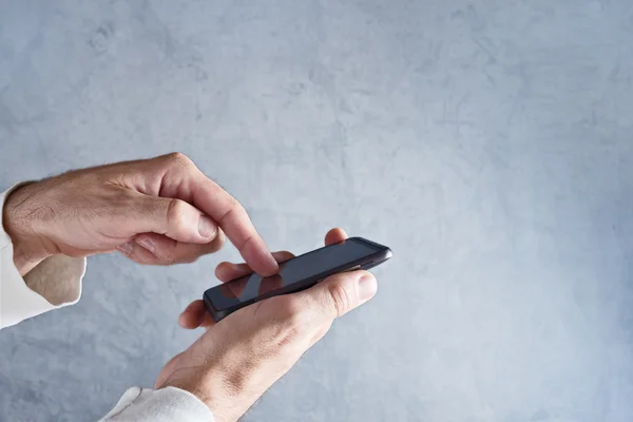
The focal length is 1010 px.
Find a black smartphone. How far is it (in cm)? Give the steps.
Pixel: (294, 275)
Endpoints: (206, 305), (385, 246)
Size in the image = sqrt((385 - 206)^2 + (305 - 246)^2) = 188 px
Actual size ≈ 11.5 cm
Depth = focal length * actual size / size in the image = 1010 * 11.5 / 188 = 61.8 cm
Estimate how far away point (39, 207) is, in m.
0.628
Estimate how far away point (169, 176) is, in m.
0.619
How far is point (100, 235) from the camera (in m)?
0.625
